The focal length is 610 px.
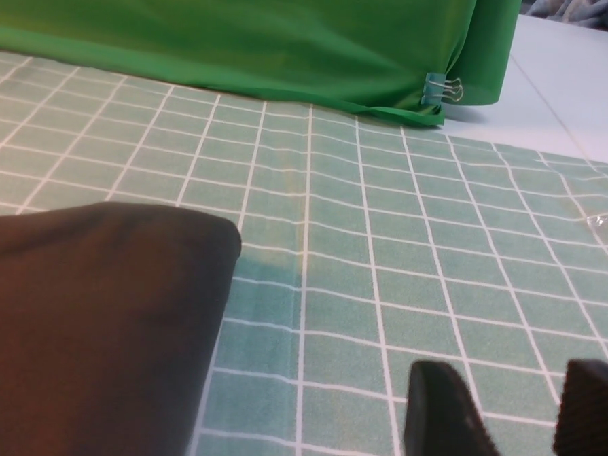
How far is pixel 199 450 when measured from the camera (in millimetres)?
265

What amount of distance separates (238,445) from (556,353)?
0.653 feet

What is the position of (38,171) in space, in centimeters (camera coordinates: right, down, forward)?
(-19.1, -4.1, 44.2)

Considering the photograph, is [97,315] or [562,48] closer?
[97,315]

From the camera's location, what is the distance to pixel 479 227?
18.59 inches

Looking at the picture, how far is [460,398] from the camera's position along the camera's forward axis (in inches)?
3.71

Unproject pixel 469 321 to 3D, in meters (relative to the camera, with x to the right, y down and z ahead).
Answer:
(0.099, 0.056, 0.373)

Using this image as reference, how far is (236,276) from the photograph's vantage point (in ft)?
1.223

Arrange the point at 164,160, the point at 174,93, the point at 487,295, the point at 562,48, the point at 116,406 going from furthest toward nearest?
the point at 562,48 > the point at 174,93 > the point at 164,160 > the point at 487,295 > the point at 116,406

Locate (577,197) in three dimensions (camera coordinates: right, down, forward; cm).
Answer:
(23.5, -2.6, 54.2)

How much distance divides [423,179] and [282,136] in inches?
5.17

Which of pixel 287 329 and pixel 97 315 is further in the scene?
pixel 287 329

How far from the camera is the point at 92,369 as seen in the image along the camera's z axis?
25.2 centimetres

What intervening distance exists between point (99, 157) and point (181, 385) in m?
0.270

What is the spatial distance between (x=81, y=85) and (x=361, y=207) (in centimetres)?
30.3

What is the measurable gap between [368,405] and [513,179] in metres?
0.321

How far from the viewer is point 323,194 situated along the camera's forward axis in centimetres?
47.7

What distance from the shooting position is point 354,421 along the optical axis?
293 mm

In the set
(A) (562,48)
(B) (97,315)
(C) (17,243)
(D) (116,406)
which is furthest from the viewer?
(A) (562,48)

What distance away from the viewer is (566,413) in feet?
0.357

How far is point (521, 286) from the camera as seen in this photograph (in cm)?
41.4

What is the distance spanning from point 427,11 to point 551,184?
214mm
